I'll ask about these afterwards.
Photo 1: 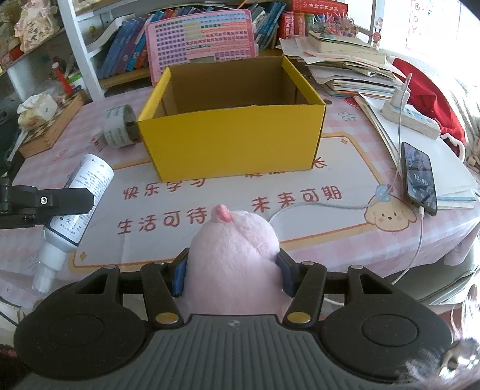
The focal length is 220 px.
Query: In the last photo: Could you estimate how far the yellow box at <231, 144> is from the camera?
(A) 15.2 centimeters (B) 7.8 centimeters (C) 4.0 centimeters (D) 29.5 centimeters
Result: (D) 29.5 centimeters
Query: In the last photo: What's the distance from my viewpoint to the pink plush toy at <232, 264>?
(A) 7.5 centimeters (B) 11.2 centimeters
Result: (B) 11.2 centimeters
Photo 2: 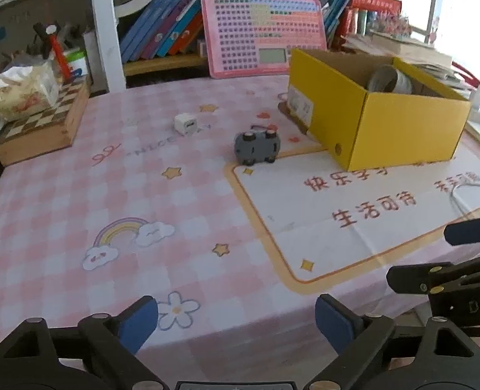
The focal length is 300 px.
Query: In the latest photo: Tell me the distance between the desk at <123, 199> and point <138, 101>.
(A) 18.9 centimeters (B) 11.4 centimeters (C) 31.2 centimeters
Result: (C) 31.2 centimeters
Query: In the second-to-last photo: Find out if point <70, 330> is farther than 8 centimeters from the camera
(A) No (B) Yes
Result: (A) No
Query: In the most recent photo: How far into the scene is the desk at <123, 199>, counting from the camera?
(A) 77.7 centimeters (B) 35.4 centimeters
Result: (B) 35.4 centimeters
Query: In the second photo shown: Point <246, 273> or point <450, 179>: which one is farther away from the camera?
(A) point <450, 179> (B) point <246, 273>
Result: (A) point <450, 179>
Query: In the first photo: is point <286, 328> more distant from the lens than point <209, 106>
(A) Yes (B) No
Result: (B) No
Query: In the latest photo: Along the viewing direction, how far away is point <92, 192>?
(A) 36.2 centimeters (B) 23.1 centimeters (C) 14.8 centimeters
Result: (A) 36.2 centimeters
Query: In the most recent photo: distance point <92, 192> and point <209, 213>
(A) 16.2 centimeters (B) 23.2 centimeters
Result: (A) 16.2 centimeters
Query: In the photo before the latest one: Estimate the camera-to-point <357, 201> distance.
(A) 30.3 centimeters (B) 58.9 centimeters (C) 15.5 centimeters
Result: (A) 30.3 centimeters
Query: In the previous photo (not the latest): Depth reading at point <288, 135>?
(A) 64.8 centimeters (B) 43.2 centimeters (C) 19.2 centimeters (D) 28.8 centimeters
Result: (D) 28.8 centimeters
